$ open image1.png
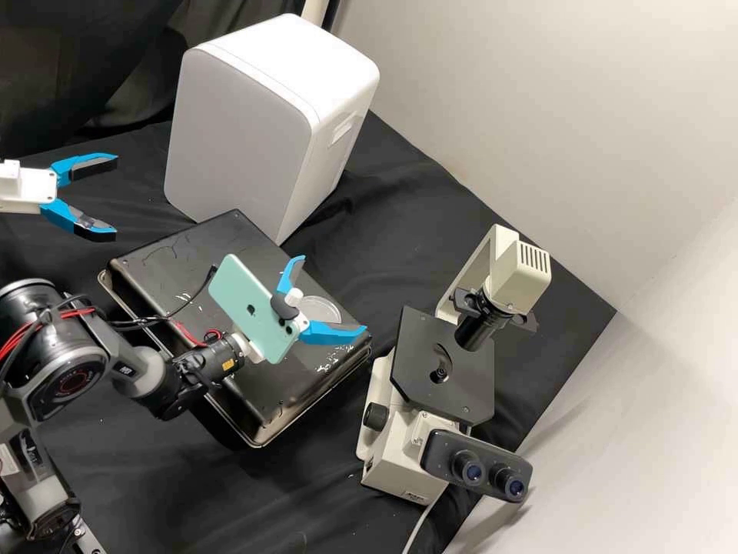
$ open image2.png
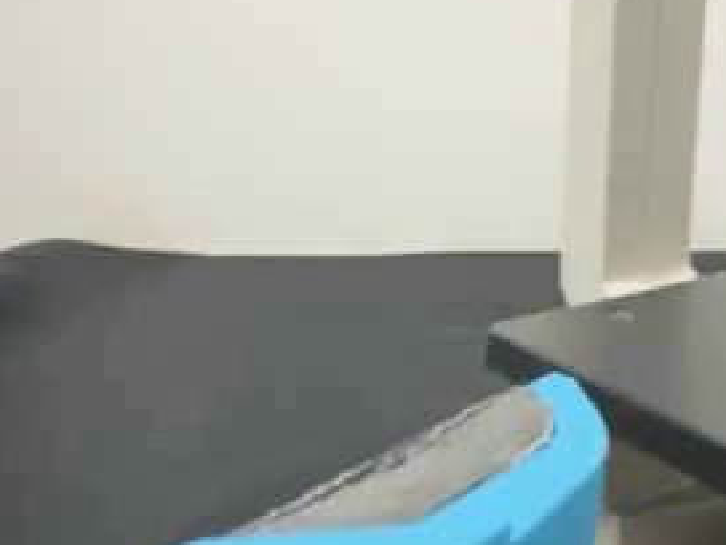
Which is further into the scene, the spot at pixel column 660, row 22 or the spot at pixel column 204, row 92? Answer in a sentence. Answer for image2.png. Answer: The spot at pixel column 204, row 92, it's more distant.
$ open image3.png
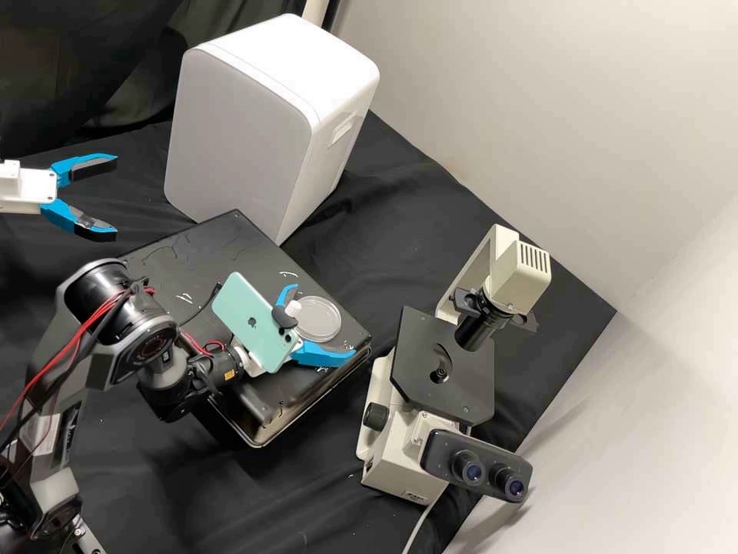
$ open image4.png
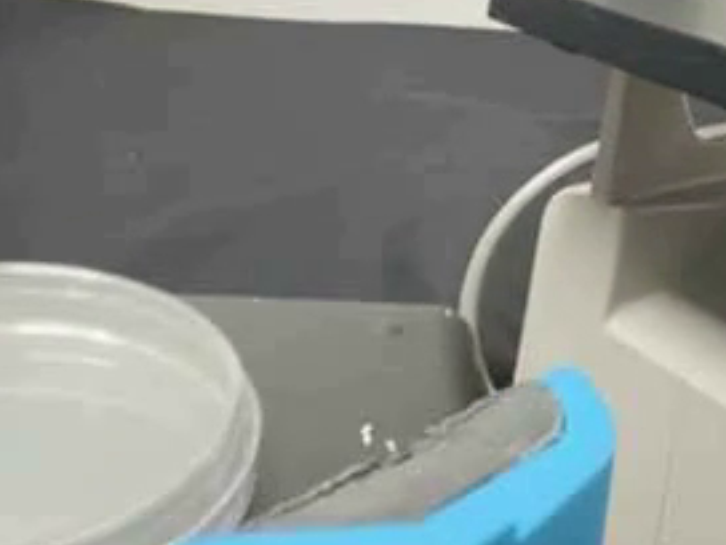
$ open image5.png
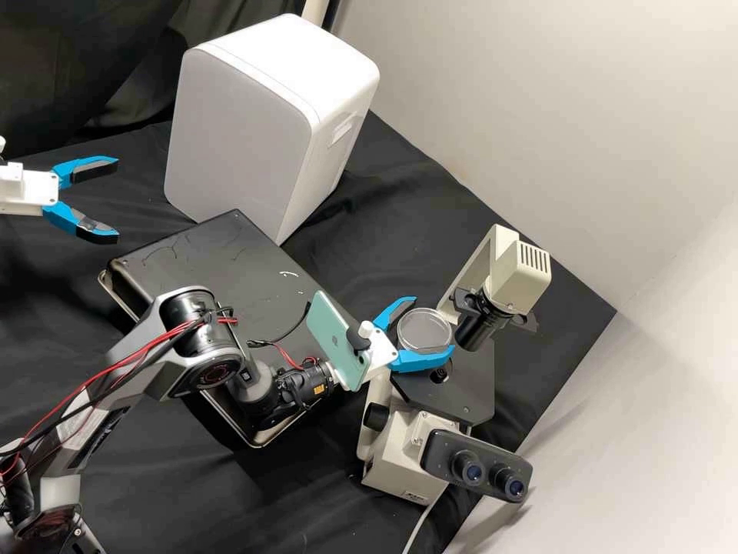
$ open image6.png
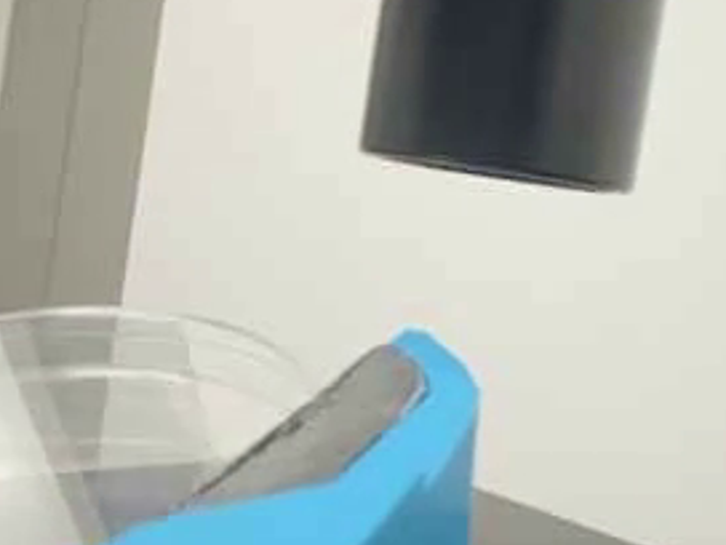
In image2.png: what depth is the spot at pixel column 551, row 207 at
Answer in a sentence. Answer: I'd say 116.8 centimetres.
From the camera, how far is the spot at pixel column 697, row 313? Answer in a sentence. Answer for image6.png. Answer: Its depth is about 39.1 centimetres.
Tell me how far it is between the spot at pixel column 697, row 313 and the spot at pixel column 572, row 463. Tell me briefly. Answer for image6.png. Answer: Roughly 7.5 centimetres.
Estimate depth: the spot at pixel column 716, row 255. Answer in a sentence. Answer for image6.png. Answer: I'd estimate 38.6 centimetres.
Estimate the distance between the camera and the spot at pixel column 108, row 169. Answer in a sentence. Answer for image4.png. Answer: It's about 72.7 centimetres away.
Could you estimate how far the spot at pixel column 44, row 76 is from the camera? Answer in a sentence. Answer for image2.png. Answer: The camera is 117.7 centimetres from the spot at pixel column 44, row 76.
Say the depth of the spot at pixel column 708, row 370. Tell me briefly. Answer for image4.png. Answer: 29.9 centimetres from the camera.
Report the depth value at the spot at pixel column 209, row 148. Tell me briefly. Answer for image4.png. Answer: Maybe 77.8 centimetres.
